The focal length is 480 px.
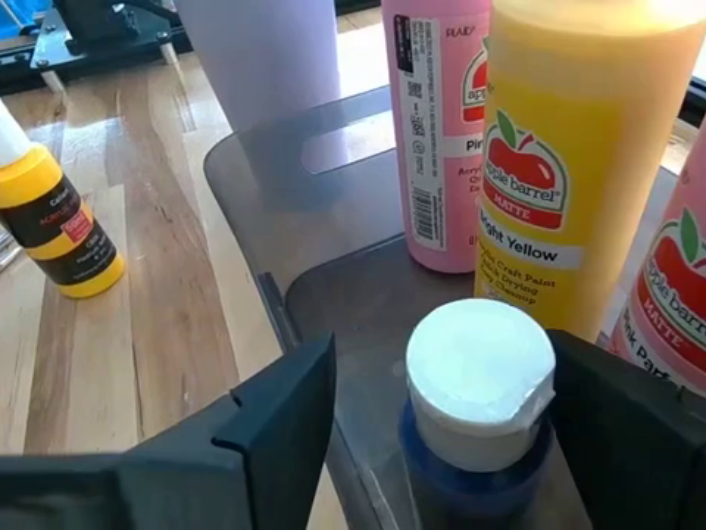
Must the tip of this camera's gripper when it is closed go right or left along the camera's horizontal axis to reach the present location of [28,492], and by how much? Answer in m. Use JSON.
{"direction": "left", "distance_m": 0.045}

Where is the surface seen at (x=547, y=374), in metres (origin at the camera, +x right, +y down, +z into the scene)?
(0.034, 0.019, 0.079)

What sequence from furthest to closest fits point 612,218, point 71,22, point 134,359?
point 71,22
point 134,359
point 612,218

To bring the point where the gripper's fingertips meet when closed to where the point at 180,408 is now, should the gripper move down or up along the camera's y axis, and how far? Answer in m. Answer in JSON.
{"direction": "down", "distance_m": 0.041}

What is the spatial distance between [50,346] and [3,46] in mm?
479

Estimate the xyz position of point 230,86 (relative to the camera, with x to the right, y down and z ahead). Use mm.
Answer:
(-58, -86, 236)

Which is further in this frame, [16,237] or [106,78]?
[106,78]

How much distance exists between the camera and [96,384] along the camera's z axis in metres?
0.22

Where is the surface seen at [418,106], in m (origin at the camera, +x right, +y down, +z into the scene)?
(0.024, -0.057, 0.171)

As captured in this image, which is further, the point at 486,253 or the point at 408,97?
the point at 408,97

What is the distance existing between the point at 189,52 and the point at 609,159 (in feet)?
1.60

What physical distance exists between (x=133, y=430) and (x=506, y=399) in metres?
0.18

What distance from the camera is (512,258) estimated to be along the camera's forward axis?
138mm

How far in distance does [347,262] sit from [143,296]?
4.19 inches

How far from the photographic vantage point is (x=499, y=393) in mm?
77

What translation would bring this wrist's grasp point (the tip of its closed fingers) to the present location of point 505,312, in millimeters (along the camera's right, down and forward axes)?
(7, -9, -21)

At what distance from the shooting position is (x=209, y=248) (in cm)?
27.6

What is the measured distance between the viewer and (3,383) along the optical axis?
0.23 meters

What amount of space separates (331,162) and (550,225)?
120 millimetres

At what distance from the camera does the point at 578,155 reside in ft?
0.35

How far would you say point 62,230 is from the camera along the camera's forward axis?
0.23m

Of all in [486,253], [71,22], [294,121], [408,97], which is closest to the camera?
[486,253]

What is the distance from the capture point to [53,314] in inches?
10.10

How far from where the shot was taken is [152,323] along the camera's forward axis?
242mm

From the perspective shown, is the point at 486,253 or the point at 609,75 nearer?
the point at 609,75

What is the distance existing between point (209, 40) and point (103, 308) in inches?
5.56

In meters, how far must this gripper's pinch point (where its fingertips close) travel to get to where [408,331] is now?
0.10
